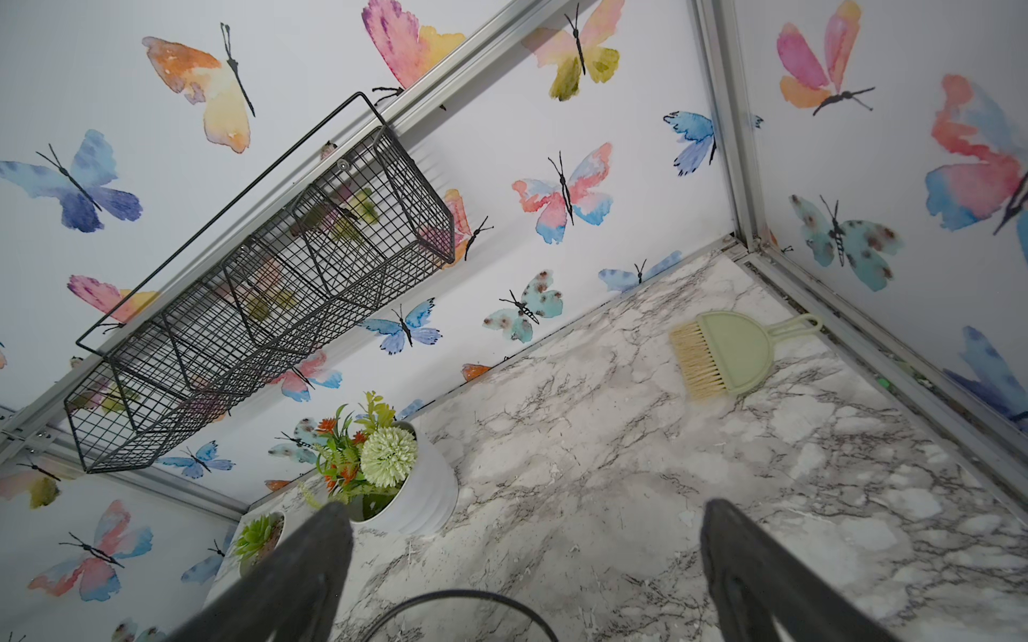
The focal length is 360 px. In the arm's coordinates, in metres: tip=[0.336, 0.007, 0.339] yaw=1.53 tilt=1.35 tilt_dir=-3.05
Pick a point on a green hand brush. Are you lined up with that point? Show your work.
Green hand brush: pixel (724, 357)
Spot straight below the gripper: below the picture
Offset right in the picture ≈ 0.105 m
Offset up in the picture ≈ 0.267 m
Picture right, in the arm's axes = (cos(yaw), sin(yaw)) = (cos(1.53), sin(1.53)) = (0.041, 0.999)
Picture up, in the arm's axes = (-sin(yaw), cos(yaw)) = (-0.999, 0.041)
Move = offset right · picture right + offset up · picture up = 0.105 · (0.041, 0.999) + 0.267 · (-0.999, 0.041) = (-0.262, 0.116) m
Goal = tip + move = (0.336, 0.007) + (-0.262, 0.116) = (0.074, 0.123) m
Distance to move = √((-0.262)² + 0.116²) = 0.287 m
Lined up (within 0.02 m)? 0.287 ≥ 0.02, so no
